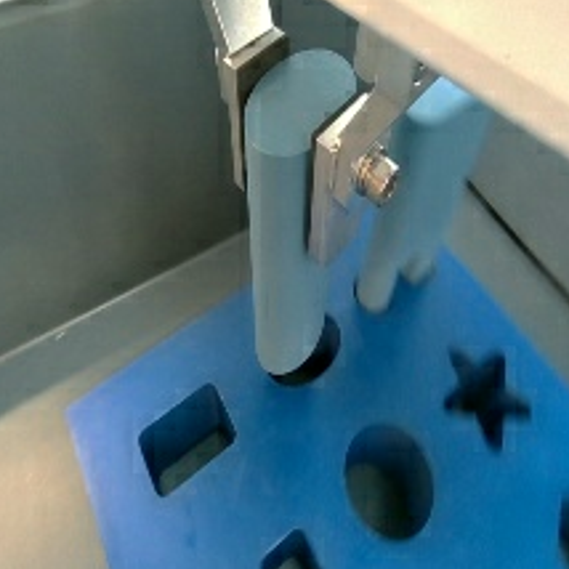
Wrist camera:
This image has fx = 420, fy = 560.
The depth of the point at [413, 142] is 170 mm.
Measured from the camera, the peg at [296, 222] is 132 mm away.
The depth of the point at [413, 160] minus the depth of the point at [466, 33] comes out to 108 mm.
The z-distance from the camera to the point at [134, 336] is 285 mm.
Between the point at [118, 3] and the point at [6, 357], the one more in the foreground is the point at [118, 3].
